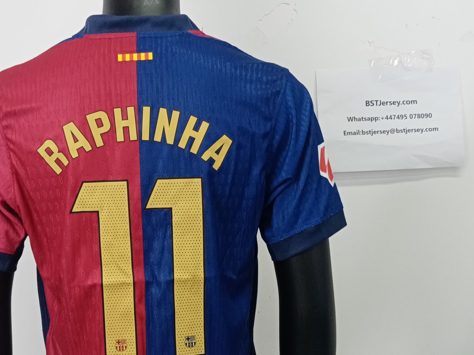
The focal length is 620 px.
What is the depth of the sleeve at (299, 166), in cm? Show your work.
Opposite edges: (288, 72), (334, 233)
Physical span ≈ 25.6 cm
Span in pixels = √((334 - 288)² + (233 - 72)²) = 167 px
Depth = focal length · physical span / span in pixels = 620 · 25.6 / 167 = 95.0 cm
